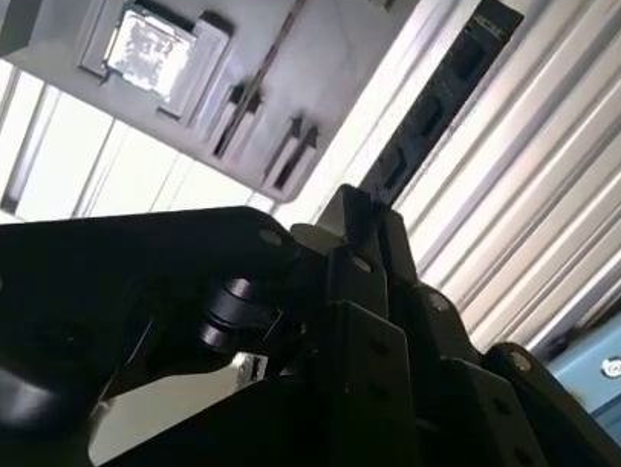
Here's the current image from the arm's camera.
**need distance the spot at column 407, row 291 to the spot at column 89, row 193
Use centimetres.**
About 28.6cm.

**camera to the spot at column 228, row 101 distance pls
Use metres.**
About 0.322m.

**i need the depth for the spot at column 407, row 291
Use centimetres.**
About 12.4cm.

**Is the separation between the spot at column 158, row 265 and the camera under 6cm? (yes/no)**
No.

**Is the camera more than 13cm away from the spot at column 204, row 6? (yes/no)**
Yes.

